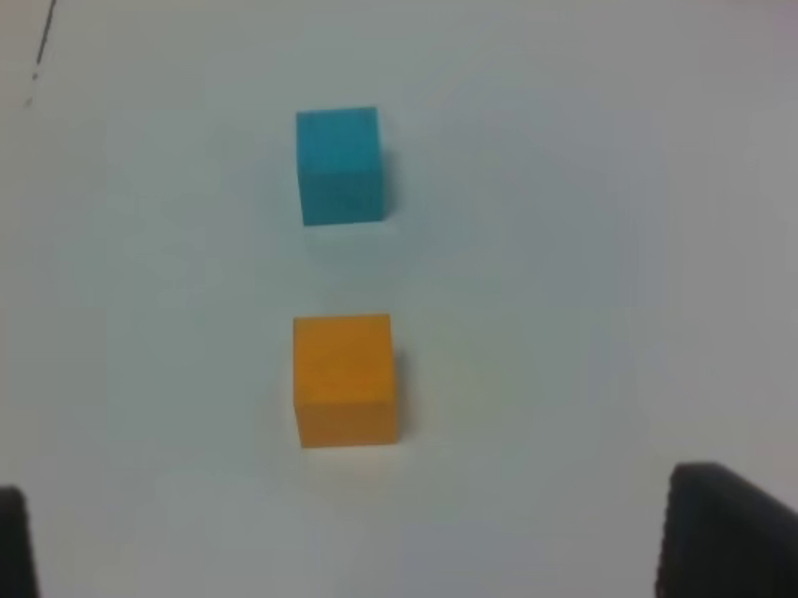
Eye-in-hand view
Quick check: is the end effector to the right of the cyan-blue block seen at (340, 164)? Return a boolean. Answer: False
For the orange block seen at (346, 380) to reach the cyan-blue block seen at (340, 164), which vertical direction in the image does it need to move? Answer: Up
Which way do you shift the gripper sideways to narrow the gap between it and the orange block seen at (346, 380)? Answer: Right
